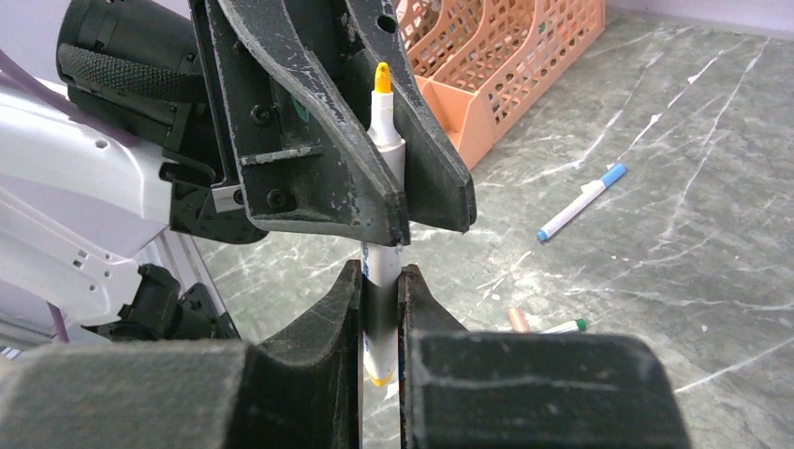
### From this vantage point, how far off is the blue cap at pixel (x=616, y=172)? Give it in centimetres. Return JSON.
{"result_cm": 44.1}

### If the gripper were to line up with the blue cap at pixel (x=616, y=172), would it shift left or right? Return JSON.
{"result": "right"}

